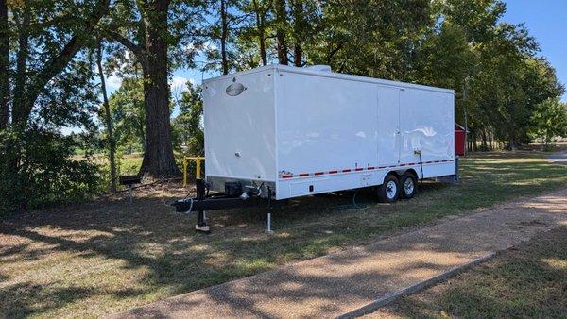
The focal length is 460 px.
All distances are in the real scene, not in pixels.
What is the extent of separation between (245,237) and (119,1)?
7.96 meters

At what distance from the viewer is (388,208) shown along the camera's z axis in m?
10.3

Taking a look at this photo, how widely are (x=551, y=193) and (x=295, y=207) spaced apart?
21.9ft

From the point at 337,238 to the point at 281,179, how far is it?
1.54 meters

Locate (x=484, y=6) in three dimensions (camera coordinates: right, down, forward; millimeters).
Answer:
(14828, -11339, 34312)

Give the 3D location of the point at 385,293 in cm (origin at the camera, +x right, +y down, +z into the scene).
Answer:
(104, 137, 477)

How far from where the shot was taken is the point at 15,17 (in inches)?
446

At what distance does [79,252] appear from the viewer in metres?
7.08

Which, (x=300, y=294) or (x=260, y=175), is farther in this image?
(x=260, y=175)

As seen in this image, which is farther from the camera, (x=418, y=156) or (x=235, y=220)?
(x=418, y=156)

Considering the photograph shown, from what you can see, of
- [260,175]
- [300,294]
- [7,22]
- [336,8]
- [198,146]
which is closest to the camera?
[300,294]

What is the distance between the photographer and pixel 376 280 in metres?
5.19

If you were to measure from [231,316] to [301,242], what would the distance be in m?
3.04

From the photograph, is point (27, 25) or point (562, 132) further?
point (562, 132)

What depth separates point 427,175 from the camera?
12273mm

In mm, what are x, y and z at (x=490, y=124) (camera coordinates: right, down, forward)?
(22737, -3885, 50938)

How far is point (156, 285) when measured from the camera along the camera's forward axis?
5375 millimetres

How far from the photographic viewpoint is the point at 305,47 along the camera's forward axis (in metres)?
19.8

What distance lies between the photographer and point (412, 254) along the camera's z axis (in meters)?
6.24

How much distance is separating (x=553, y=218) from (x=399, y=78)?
16.3 m

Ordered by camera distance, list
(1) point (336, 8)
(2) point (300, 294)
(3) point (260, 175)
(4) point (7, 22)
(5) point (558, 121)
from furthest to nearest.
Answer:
1. (5) point (558, 121)
2. (1) point (336, 8)
3. (4) point (7, 22)
4. (3) point (260, 175)
5. (2) point (300, 294)

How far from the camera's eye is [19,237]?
8367 millimetres

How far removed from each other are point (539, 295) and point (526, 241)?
7.58 ft
